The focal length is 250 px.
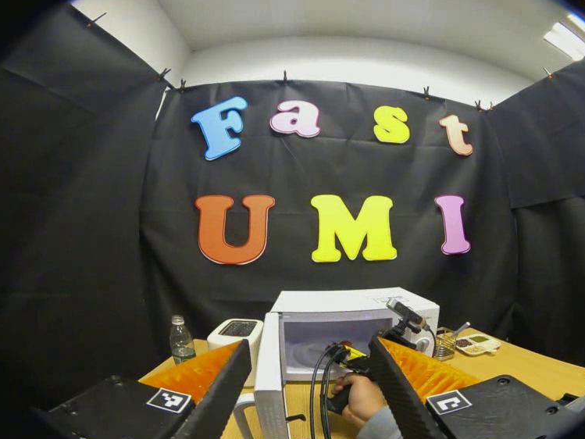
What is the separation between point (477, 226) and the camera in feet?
2.956

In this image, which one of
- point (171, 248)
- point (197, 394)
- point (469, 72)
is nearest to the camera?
point (197, 394)

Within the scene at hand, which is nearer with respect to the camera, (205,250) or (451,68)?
(205,250)

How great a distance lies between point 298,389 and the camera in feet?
1.556

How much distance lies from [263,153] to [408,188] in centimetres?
63.8

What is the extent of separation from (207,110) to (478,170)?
1358 millimetres

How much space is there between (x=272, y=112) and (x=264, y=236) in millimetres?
665

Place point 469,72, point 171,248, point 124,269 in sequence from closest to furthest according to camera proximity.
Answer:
point 124,269 → point 171,248 → point 469,72

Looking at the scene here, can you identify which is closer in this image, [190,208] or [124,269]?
[124,269]

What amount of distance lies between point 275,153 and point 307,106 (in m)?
0.333

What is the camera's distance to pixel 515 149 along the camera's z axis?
84.6cm

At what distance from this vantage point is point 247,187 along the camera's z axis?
3.209 ft

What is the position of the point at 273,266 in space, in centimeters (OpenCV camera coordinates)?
(-7.0, 19.5, 89.5)

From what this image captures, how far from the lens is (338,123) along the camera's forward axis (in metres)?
1.063

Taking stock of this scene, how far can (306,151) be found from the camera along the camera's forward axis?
1.029 meters

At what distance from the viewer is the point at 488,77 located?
1.053 m

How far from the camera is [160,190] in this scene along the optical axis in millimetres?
900

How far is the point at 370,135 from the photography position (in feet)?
3.438

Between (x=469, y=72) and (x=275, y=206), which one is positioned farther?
(x=469, y=72)

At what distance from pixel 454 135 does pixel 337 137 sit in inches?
24.70

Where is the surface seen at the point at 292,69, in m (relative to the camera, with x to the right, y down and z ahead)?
(-0.025, -0.954, 1.158)

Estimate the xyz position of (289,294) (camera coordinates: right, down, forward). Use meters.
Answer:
(-0.012, 0.254, 0.720)

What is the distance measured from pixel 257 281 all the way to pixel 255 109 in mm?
875
